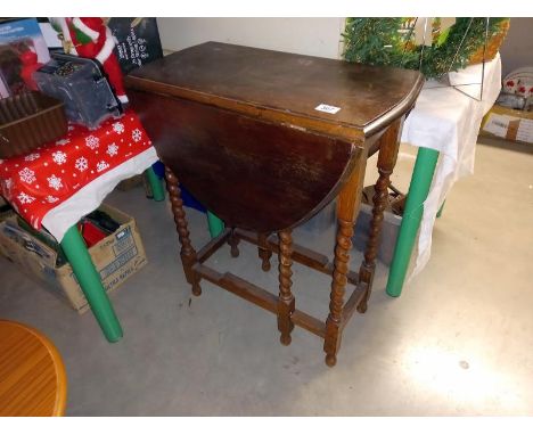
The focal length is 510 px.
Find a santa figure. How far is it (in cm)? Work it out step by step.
Position in the image: (92, 47)
Opposite edges: (67, 18), (126, 101)
Size in the image = √((126 - 67)² + (101 - 18)²) = 102 px
True size ≈ 34.5 cm
Depth = focal length × true size / size in the image = 510 × 34.5 / 102 = 172.5 cm
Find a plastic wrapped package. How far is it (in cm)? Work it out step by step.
Position in the image: (79, 89)
Opposite edges: (46, 64), (117, 115)
Size in the image = √((117 - 46)² + (115 - 64)²) = 87 px
True size ≈ 27.0 cm
Depth = focal length × true size / size in the image = 510 × 27.0 / 87 = 158.3 cm
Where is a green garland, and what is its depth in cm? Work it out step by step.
Position in the image: (394, 42)
Opposite edges: (345, 44), (499, 31)
Size in the image = √((499 - 345)² + (44 - 31)²) = 155 px
True size ≈ 47.7 cm
Depth = focal length × true size / size in the image = 510 × 47.7 / 155 = 156.9 cm
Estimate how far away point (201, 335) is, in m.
1.866
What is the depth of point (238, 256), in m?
2.233
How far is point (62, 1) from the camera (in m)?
1.573
